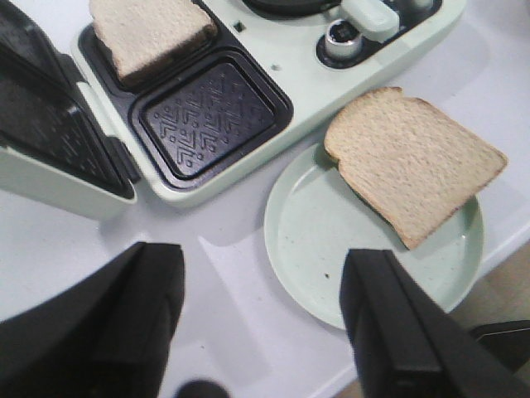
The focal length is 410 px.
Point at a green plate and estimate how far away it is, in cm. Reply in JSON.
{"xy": [317, 220], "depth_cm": 38.4}
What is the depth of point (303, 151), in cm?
41.9
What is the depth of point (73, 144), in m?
0.30
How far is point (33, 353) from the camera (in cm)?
6.4
